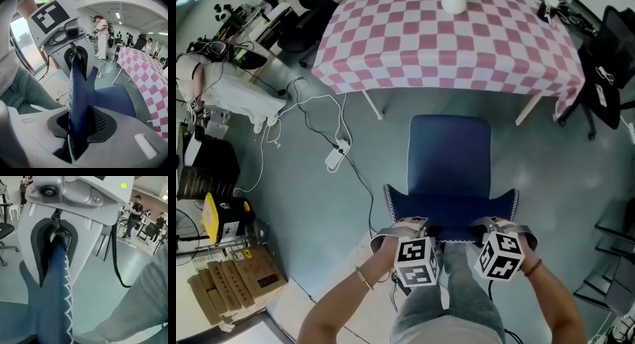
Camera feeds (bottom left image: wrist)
<question>Give me the depth of pixel (118, 323). (Unit: centimeters)</question>
<answer>Roughly 48.0 cm.</answer>
<question>Need depth of pixel (130, 260) from the camera. (Unit: centimeters)</question>
<answer>Roughly 222.5 cm.</answer>
<question>Need depth of pixel (68, 228) from the camera. (Unit: centimeters)</question>
<answer>Roughly 12.2 cm.</answer>
<question>ok so pixel (133, 309) and pixel (7, 195), which one is further away from the camera in this shot</question>
<answer>Pixel (7, 195).</answer>
<question>Check: pixel (86, 324) nearer than 200 cm to camera? Yes or no?</question>
<answer>Yes.</answer>
<question>distance from camera to pixel (126, 272) in centimeters?</question>
<answer>Roughly 181.1 cm.</answer>
